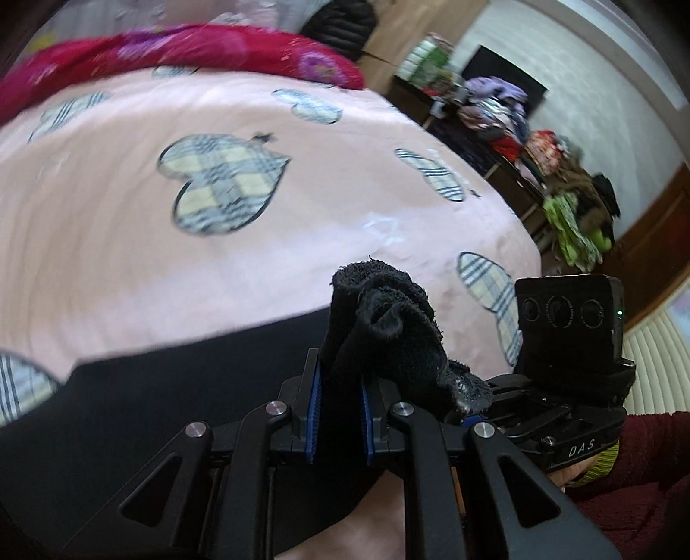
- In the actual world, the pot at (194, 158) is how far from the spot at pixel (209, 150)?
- I can't answer that: there isn't a pot in the photo.
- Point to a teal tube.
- I can't find the teal tube in this picture.
